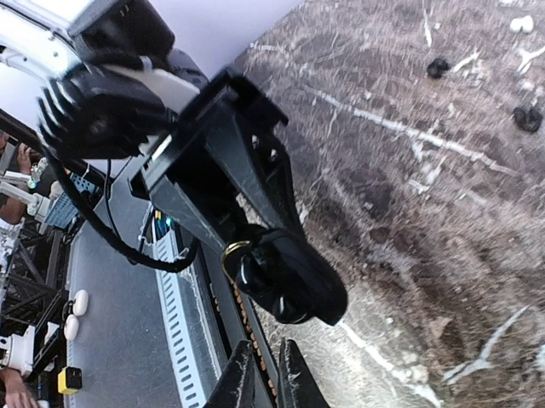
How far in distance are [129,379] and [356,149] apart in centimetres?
39.6

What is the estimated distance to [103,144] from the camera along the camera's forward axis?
4.20 inches

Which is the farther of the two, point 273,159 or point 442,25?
point 442,25

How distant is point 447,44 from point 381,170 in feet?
0.581

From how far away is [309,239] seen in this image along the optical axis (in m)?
0.256

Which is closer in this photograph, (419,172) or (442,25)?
(419,172)

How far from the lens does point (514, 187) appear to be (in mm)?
158

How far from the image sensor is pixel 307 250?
0.110 metres

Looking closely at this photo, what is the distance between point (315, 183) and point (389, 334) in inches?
6.16

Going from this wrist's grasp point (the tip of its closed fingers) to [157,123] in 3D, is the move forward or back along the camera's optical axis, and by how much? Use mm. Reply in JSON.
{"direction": "forward", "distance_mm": 26}

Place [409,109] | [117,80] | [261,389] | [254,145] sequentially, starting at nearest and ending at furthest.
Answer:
[117,80], [254,145], [261,389], [409,109]

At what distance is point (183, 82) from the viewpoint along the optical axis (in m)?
0.147

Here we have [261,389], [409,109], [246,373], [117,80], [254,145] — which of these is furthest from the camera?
[409,109]

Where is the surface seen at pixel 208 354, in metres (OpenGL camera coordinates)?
(-0.056, -0.149, -0.260)

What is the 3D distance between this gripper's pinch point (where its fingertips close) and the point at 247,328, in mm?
173

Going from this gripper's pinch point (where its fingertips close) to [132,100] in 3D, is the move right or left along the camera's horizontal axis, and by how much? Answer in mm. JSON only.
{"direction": "left", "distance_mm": 52}

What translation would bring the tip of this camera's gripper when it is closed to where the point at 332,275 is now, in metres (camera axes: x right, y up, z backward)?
(0.026, 0.024, -0.016)

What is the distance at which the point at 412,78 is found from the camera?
0.258 metres

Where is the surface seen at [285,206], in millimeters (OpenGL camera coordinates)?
(12, -1, -159)

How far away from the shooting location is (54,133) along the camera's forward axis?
0.085m

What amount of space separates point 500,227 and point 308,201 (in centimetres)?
17.1

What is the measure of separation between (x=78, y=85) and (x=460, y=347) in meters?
0.239

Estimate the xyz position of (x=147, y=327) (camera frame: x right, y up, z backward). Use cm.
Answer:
(-15.1, -16.0, -33.6)

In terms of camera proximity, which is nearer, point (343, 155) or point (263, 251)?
point (263, 251)

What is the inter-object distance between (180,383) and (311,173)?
26.3cm

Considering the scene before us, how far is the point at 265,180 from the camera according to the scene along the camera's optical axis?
0.458 ft

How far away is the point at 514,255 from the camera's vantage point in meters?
0.143
